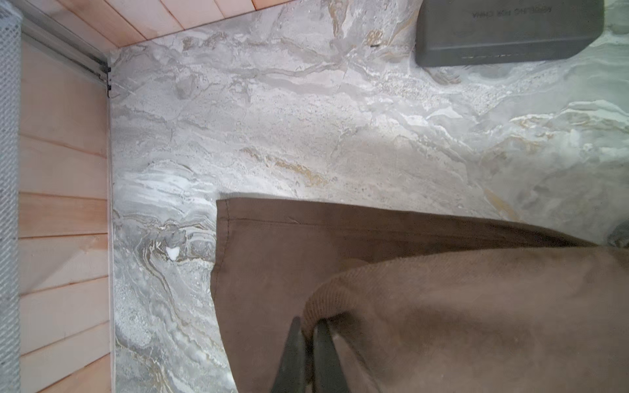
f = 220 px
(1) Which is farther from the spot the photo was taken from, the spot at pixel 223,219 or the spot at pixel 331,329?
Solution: The spot at pixel 223,219
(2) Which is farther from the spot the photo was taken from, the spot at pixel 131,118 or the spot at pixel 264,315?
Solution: The spot at pixel 131,118
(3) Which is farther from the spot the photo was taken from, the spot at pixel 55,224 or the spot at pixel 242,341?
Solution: The spot at pixel 55,224
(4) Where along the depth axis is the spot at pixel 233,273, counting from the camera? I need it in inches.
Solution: Approx. 11.2 in
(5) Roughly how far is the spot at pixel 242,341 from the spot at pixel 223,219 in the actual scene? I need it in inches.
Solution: Approx. 5.6 in
